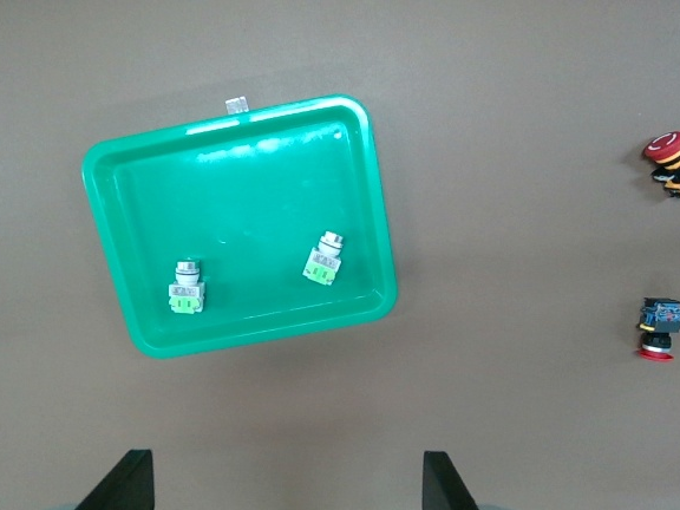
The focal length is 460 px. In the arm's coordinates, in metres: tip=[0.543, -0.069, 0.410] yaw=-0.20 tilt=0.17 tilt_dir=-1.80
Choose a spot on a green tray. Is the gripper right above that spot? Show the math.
Green tray: at (237, 194)
Going straight down, the gripper lands at: (311, 256)
Offset right in the image ~ -0.088 m
Offset up in the image ~ 0.072 m
Image right, in the arm's axes = (cos(yaw), sin(yaw)) = (cos(-0.20), sin(-0.20)) = (0.980, -0.199)
Image up, in the arm's axes = (-sin(yaw), cos(yaw)) = (0.199, 0.980)
Move = offset right * image right + offset up * image up = -0.088 * (0.980, -0.199) + 0.072 * (0.199, 0.980) = (-0.072, 0.088) m
Target = tip + move = (0.543, -0.069) + (-0.072, 0.088) = (0.471, 0.019) m
Distance to move = sqrt((-0.072)**2 + 0.088**2) = 0.114 m
Lined up (within 0.02 m)? 0.114 >= 0.02, so no
